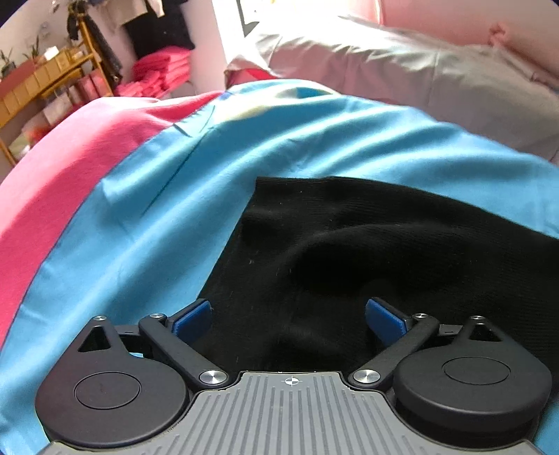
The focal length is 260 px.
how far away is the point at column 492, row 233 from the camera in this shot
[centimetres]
The camera is 16.7 centimetres from the point at column 492, row 233.

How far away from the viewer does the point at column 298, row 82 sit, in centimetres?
Depth: 35.0 centimetres.

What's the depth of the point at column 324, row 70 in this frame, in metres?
0.615 metres.

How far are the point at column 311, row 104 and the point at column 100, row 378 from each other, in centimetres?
Around 31.9 centimetres, point to point.

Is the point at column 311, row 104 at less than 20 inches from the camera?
yes

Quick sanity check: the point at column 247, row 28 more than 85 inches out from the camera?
no

